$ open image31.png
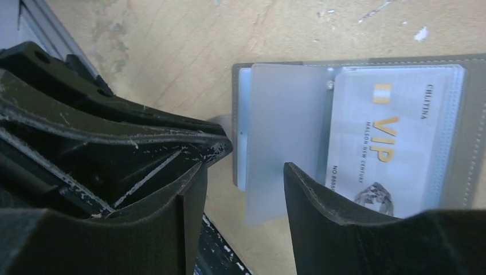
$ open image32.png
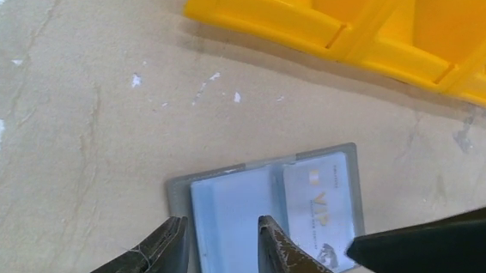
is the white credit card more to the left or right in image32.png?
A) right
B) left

A

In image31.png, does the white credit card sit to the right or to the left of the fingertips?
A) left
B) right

B

